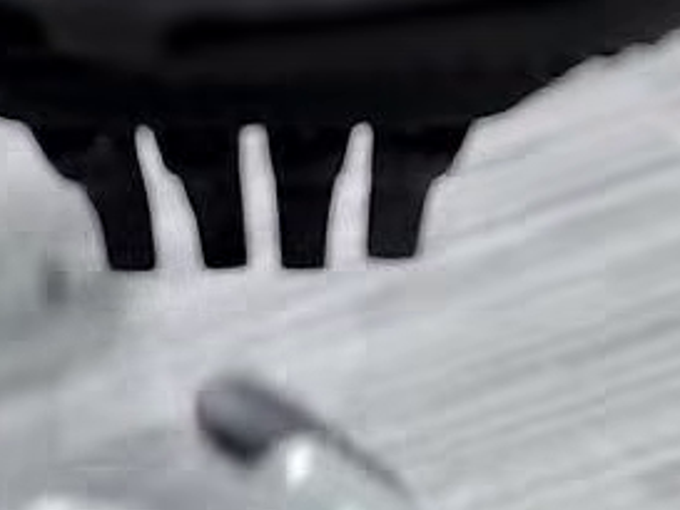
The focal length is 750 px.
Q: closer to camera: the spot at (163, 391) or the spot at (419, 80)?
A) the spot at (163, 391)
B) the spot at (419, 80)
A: B) the spot at (419, 80)
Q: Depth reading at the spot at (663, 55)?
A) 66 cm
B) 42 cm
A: A) 66 cm
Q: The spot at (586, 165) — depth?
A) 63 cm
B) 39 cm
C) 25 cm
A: A) 63 cm
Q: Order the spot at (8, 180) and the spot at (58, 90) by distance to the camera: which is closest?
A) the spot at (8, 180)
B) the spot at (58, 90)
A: B) the spot at (58, 90)
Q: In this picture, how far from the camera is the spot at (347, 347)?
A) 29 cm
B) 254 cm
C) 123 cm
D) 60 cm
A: D) 60 cm
